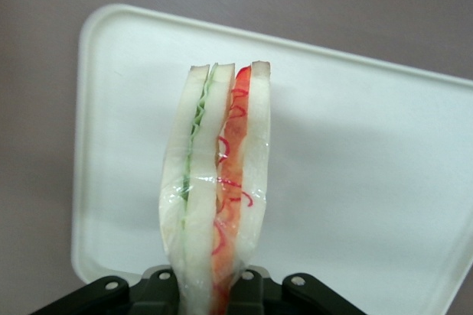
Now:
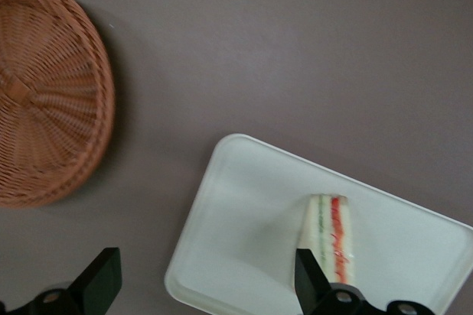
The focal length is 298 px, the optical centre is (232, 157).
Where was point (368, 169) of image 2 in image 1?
[345, 33]
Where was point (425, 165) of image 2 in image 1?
[440, 5]
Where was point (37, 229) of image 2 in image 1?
out of view
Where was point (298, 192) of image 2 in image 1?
hidden
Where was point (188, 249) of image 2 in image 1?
[100, 217]
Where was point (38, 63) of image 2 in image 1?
out of view
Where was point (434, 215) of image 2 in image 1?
[461, 89]
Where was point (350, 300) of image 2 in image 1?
on the gripper
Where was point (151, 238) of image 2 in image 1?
[42, 212]
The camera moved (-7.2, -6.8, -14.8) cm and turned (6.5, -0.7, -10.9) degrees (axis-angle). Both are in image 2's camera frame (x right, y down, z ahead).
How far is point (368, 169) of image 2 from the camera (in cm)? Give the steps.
Match in image 1: (345, 33)
Lens distortion: small
Without the rotation = (345, 33) rotated by (-6.5, 0.7, 10.9) degrees = (363, 93)
Disparity in y = 93 - 169 = -76 px
Pixels from centre = 93 - 157 = -64 px
Depth = (focal length × move down - pixels from centre × move ahead) / disparity = (298 × (-6.8) - (-64) × (-14.8)) / (-76) = (-2026.4 - 947.2) / (-76) = -2973.6 / (-76) = 39.1 cm
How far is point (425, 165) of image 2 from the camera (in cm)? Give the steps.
Match in image 1: (440, 5)
Lens distortion: small
Without the rotation = (440, 5) rotated by (-6.5, 0.7, 10.9) degrees = (458, 84)
Disparity in y = 84 - 165 = -81 px
Pixels from centre = 84 - 157 = -73 px
Depth = (focal length × move down - pixels from centre × move ahead) / disparity = (298 × (-6.8) - (-73) × (-14.8)) / (-81) = (-2026.4 - 1080.4) / (-81) = -3106.8 / (-81) = 38.4 cm
